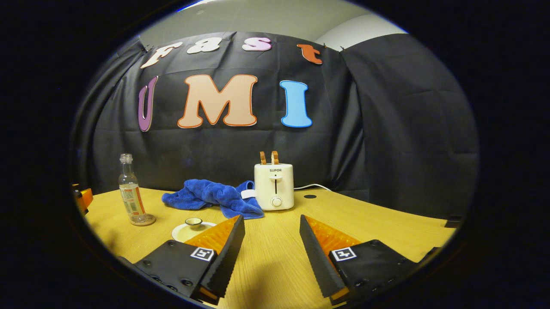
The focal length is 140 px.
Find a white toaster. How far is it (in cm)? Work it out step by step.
Position in the image: (273, 185)
Edges: (254, 187), (293, 186)
Size in pixels = sqrt((293 - 254)**2 + (187 - 186)**2) = 39 px
Real size ~ 12.8 cm
Depth = focal length * real size / size in pixels = 140 * 12.8 / 39 = 45.9 cm
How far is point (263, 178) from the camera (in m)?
0.441
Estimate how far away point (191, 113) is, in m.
0.546
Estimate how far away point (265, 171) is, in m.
0.437
